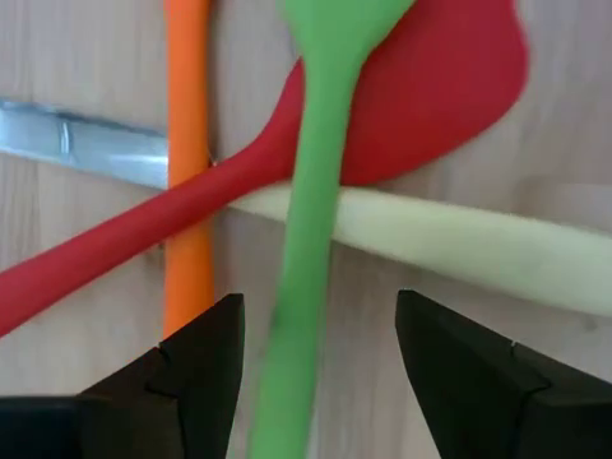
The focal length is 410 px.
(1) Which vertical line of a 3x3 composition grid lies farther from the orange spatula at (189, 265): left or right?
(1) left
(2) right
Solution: 2
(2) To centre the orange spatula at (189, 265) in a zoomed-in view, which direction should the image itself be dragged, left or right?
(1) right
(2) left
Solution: 1
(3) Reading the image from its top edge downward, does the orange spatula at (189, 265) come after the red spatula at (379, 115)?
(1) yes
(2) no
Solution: 1
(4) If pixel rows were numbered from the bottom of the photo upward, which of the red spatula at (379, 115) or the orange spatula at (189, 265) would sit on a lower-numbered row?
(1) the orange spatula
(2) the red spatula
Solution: 1
